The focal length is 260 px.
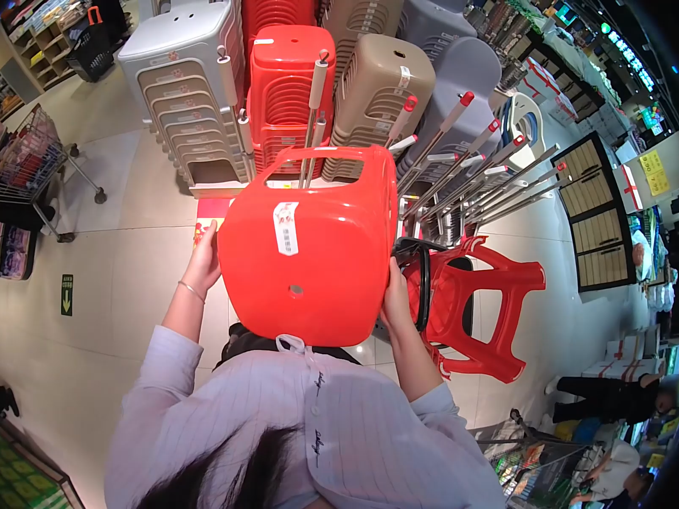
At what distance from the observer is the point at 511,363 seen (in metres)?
0.65

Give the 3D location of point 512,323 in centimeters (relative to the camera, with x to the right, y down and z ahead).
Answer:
(58.9, 22.8, 72.1)

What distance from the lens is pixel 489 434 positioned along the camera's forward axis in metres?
1.50

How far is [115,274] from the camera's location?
1137 millimetres

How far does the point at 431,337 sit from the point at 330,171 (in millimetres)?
927

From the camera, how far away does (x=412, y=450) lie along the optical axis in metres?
0.20

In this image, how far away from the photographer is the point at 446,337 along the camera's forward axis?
98.3cm

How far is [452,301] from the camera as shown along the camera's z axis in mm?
1038

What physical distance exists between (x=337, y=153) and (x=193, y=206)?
111.3 cm

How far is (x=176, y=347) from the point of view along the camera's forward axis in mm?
326

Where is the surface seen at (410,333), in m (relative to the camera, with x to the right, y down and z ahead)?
(0.119, 0.129, 0.410)

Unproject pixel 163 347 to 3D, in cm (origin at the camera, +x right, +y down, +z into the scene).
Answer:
(-26.3, 14.1, 31.2)

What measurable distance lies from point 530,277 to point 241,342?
2.779 ft

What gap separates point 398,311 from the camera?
413 mm

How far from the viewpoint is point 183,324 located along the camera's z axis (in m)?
0.36
